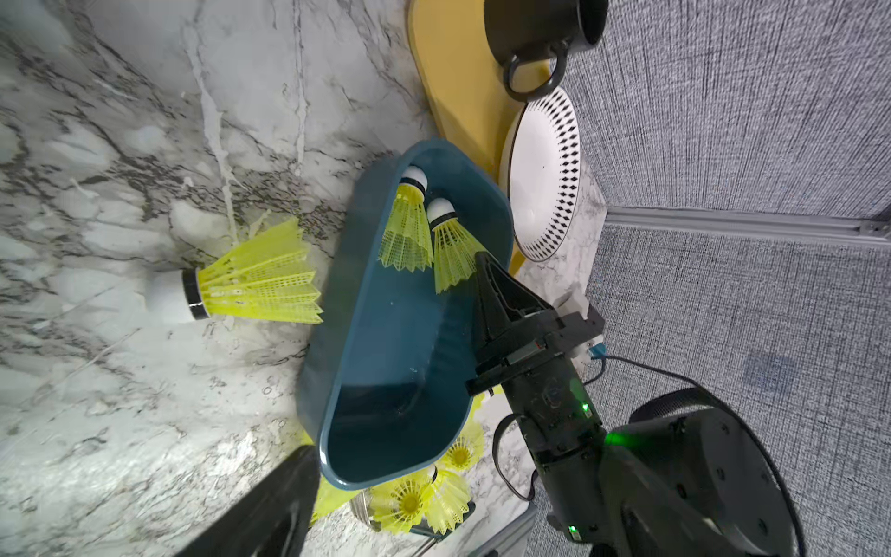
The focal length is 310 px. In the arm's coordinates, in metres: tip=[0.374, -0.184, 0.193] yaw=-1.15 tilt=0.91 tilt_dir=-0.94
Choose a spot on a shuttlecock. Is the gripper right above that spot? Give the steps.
Shuttlecock: at (255, 282)
Spot straight below the gripper: (239, 314)
Offset right in the picture ≈ -0.001 m
Offset up in the picture ≈ 0.028 m
Picture right, in the arm's axes = (cos(yaw), sin(yaw)) = (cos(-1.15), sin(-1.15)) = (0.408, -0.913)
Picture up, in the arm's axes = (-sin(yaw), cos(yaw)) = (0.913, 0.408)
Move = offset right × picture right + offset up × picture up = -0.001 × (0.408, -0.913) + 0.028 × (0.913, 0.408) = (0.025, 0.012) m
New position = tip + move = (0.374, -0.184) + (0.025, 0.012) = (0.399, -0.172) m
Length of the move = √(0.025² + 0.012²) = 0.028 m
Lined up (within 0.02 m)? 0.028 ≥ 0.02, so no
